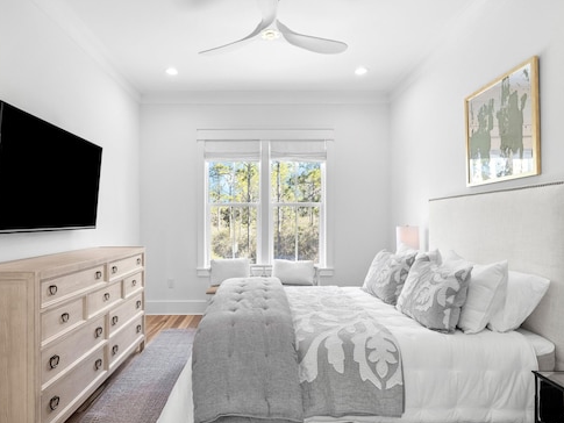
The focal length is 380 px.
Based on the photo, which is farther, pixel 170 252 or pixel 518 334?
pixel 170 252

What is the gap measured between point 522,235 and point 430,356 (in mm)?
981

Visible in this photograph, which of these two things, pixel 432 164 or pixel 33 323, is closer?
pixel 33 323

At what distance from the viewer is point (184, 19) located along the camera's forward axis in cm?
306

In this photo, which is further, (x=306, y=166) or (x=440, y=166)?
(x=306, y=166)

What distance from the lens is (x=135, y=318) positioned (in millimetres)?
3250

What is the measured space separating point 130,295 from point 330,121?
3221 millimetres

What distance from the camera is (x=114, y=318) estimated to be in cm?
279

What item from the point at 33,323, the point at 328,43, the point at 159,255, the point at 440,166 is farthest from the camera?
the point at 159,255

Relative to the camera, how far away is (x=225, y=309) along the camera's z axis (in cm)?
232

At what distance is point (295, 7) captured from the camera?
2955mm

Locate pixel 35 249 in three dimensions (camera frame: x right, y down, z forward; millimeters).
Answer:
(-1733, 266, 2541)

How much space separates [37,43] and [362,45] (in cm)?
272

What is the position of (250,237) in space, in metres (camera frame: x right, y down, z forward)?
(-0.42, 0.35, 4.93)

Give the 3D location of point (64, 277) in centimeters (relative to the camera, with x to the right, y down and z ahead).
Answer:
(-125, 38, 208)

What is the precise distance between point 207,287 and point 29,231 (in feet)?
8.70

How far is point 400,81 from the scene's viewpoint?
14.9 ft

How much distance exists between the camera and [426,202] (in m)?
3.90

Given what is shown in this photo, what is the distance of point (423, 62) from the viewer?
3.96m

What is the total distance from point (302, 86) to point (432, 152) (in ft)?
5.82

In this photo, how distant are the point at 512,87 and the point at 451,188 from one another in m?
1.02

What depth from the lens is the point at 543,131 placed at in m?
2.36

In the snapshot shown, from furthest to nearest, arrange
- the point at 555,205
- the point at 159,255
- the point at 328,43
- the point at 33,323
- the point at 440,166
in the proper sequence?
the point at 159,255
the point at 440,166
the point at 328,43
the point at 555,205
the point at 33,323
